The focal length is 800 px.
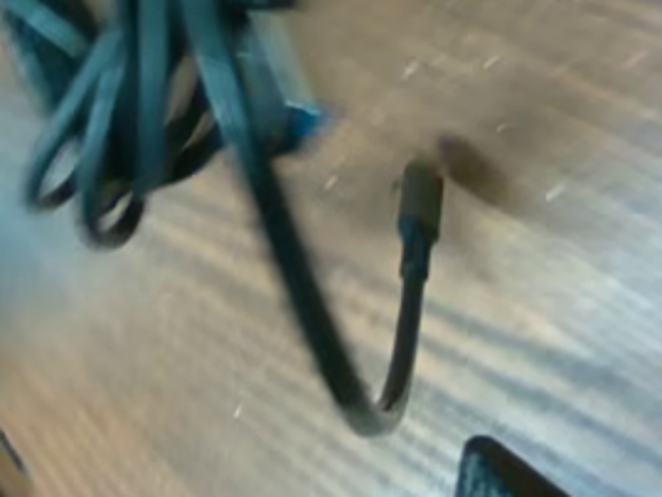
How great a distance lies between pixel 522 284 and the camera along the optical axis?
0.694 feet

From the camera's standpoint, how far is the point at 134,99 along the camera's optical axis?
0.394 feet

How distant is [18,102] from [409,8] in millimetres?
210

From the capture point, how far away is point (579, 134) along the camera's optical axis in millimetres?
203

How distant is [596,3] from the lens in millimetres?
200

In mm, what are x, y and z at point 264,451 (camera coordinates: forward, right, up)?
(261, -22, -65)

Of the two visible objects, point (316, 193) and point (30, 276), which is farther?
point (30, 276)

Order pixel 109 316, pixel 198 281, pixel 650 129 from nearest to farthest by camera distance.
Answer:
pixel 650 129
pixel 198 281
pixel 109 316

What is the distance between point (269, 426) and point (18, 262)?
16.0cm

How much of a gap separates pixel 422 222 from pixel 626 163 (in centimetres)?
5.3

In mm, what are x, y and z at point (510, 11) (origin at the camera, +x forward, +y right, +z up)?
(213, 47, 63)

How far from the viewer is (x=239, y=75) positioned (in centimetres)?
11.7

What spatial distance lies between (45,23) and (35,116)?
0.195 m

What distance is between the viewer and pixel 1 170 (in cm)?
36.3

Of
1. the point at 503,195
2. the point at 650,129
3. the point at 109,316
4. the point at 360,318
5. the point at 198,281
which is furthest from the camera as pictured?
the point at 109,316

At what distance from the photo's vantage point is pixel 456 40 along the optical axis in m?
0.222

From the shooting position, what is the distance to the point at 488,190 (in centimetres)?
21.7

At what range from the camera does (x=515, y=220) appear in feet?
0.697

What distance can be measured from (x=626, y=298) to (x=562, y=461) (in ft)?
0.139

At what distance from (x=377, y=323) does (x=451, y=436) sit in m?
0.037

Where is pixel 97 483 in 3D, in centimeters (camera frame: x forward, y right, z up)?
(31.2, -9.2, -9.2)

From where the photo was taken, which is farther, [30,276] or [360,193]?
[30,276]
